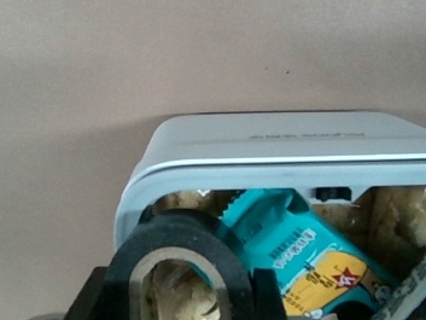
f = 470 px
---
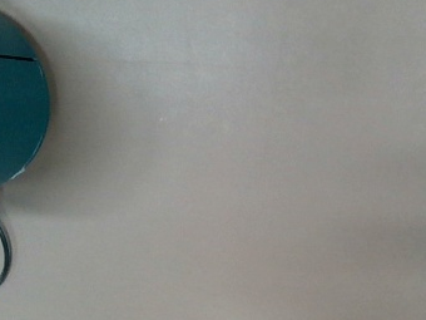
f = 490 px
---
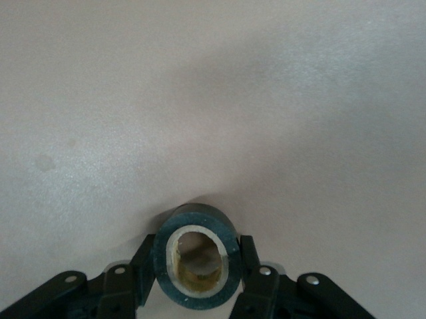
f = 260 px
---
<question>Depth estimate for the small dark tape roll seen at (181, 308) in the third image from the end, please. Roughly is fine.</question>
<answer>about 160 millimeters</answer>
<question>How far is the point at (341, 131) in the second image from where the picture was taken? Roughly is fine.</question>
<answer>about 587 millimeters</answer>
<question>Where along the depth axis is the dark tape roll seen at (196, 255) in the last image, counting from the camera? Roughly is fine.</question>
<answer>about 161 millimeters</answer>
